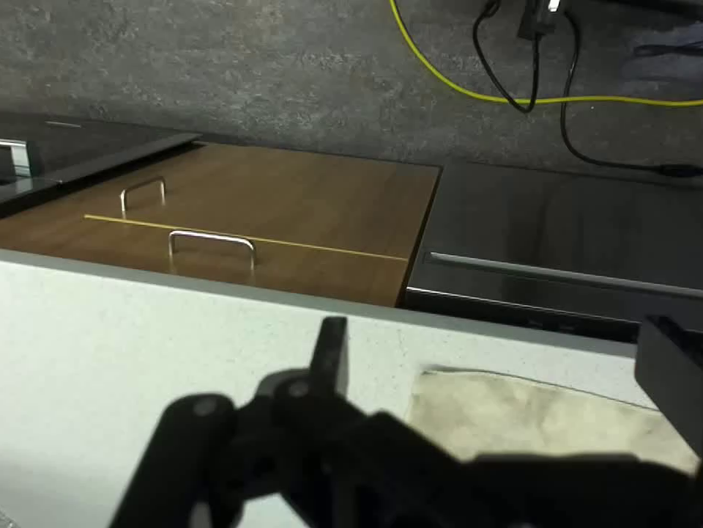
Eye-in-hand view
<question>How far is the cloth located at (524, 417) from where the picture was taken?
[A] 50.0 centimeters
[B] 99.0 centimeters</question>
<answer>[A]</answer>
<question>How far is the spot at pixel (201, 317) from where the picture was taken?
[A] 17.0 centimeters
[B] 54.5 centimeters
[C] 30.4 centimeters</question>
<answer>[B]</answer>
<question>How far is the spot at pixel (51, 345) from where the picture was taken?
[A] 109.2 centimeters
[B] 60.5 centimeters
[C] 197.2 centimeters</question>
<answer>[B]</answer>
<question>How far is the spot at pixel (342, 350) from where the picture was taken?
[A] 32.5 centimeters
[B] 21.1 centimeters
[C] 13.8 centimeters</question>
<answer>[C]</answer>
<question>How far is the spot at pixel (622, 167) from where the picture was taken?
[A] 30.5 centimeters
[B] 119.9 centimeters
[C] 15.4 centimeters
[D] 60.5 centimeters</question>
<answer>[B]</answer>
